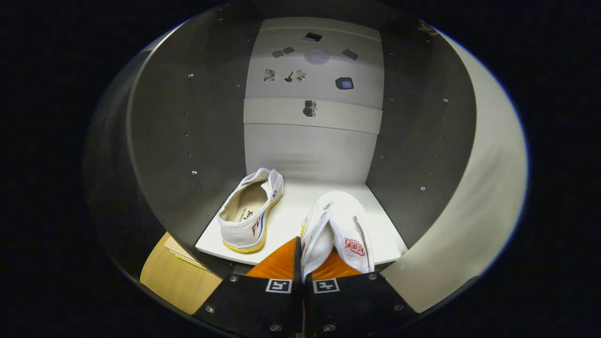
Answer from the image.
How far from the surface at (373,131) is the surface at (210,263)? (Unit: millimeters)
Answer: 482
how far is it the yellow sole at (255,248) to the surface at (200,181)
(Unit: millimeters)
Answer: 136
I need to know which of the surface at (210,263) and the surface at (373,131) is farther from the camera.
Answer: surface at (373,131)
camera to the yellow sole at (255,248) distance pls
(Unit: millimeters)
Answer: 173
